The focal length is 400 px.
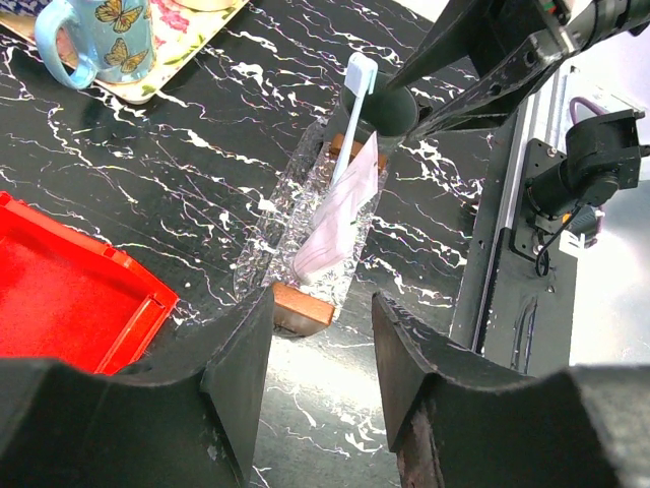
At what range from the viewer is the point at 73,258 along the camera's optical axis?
0.360m

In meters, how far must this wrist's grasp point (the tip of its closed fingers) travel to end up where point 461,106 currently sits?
0.222

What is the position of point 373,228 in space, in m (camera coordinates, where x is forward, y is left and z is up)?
(0.480, -0.056, 0.024)

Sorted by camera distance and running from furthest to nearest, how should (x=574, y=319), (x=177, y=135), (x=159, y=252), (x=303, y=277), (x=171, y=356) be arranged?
(x=574, y=319), (x=177, y=135), (x=159, y=252), (x=303, y=277), (x=171, y=356)

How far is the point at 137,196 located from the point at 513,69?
362 millimetres

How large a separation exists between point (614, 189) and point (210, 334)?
0.506 m

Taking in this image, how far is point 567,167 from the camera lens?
0.484 meters

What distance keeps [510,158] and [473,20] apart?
338mm

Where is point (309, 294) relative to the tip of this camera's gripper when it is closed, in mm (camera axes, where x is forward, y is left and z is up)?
(200, 13, -22)

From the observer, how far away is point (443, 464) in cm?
6.5

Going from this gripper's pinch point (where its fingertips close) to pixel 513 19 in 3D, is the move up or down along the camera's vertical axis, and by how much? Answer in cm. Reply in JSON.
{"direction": "up", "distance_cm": 17.5}

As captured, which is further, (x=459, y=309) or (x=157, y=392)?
(x=459, y=309)

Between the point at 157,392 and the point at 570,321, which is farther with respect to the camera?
the point at 570,321

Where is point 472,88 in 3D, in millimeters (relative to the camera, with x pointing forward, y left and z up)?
(289, -107, 116)

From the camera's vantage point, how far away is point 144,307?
33.7 centimetres

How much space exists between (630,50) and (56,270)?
3.070ft

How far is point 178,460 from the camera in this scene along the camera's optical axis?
0.064 metres

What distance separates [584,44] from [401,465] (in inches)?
12.77

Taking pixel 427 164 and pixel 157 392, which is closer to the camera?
pixel 157 392

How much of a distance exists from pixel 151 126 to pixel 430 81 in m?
0.395

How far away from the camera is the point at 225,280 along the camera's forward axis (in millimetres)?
410

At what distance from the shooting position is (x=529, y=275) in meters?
0.515

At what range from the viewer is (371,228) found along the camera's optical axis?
0.479 m

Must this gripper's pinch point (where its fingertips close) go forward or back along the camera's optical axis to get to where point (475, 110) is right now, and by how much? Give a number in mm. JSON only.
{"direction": "forward", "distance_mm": 161}

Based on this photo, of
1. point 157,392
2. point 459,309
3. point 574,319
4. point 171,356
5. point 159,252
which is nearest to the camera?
point 157,392

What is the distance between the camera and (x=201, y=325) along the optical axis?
1.275 ft

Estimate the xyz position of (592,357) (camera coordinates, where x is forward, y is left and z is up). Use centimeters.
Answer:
(50.3, -34.2, -14.1)
